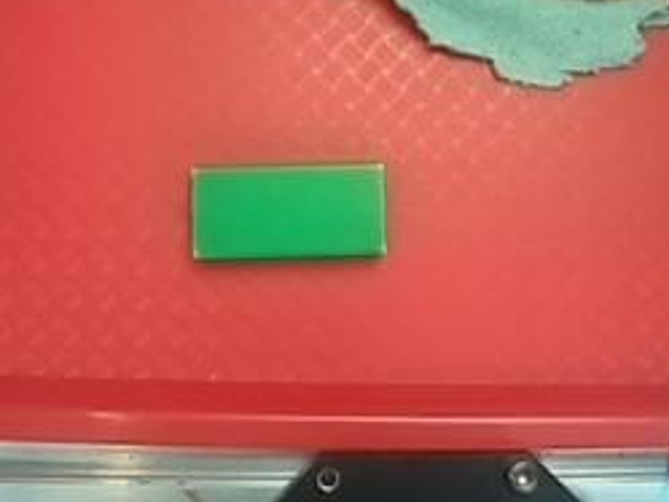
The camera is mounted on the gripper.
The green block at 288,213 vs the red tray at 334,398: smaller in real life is the green block.
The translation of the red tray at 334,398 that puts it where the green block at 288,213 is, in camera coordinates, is 14 millimeters to the left, 57 millimeters up and 1 millimeter forward.
